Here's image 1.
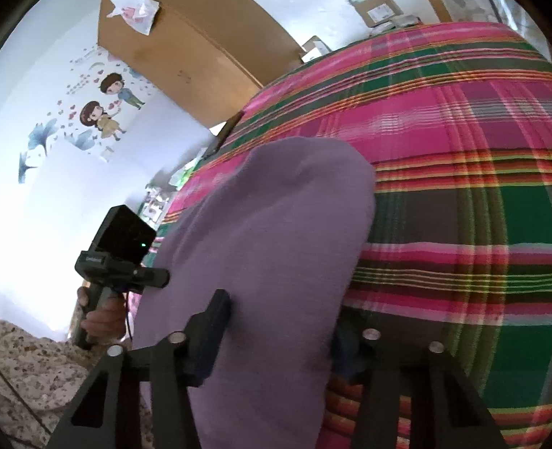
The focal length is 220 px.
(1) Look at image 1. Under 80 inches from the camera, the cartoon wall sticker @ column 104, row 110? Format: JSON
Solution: {"value": true}
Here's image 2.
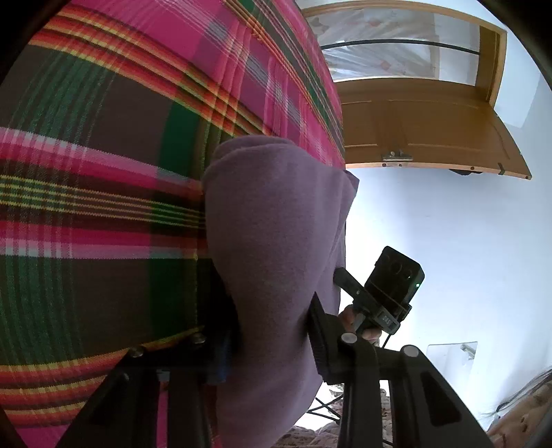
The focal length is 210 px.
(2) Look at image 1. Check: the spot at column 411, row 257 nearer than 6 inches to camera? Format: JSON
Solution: {"value": true}
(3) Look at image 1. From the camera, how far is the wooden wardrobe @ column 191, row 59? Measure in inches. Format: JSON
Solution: {"value_in": 39.4}
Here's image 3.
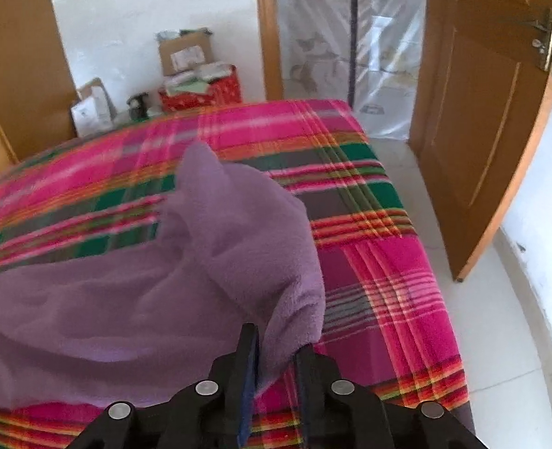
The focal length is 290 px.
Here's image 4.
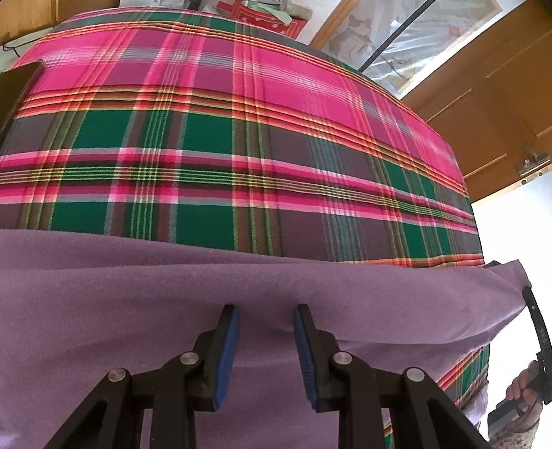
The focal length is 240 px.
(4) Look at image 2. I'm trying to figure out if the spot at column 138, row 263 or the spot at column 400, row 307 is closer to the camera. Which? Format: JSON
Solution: {"value": "spot at column 138, row 263"}
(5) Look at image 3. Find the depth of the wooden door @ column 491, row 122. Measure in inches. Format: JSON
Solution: {"value_in": 28.2}
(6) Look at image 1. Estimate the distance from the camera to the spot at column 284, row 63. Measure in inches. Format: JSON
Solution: {"value_in": 45.2}
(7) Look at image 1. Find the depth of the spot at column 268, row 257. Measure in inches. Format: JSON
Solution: {"value_in": 5.1}
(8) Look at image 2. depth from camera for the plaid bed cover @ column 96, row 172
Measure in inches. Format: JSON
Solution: {"value_in": 2.4}
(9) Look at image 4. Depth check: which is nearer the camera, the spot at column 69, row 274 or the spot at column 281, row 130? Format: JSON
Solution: {"value": "spot at column 69, row 274"}
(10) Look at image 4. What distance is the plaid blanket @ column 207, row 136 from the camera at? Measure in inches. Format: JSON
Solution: {"value_in": 6.2}
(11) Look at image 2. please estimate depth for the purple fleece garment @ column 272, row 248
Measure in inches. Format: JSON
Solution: {"value_in": 3.7}
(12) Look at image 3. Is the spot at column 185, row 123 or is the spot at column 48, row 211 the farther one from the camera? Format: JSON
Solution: {"value": "spot at column 185, row 123"}
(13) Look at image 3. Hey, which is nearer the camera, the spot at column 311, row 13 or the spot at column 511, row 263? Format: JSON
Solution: {"value": "spot at column 511, row 263"}
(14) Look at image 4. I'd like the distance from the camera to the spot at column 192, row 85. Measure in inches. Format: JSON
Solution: {"value_in": 6.7}
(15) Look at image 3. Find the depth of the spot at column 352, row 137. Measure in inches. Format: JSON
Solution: {"value_in": 13.1}
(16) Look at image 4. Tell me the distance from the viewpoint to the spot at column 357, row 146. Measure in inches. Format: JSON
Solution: {"value_in": 9.1}
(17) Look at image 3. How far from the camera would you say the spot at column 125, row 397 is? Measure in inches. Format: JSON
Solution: {"value_in": 5.2}
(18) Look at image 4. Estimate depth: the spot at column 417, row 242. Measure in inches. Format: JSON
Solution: {"value_in": 8.8}
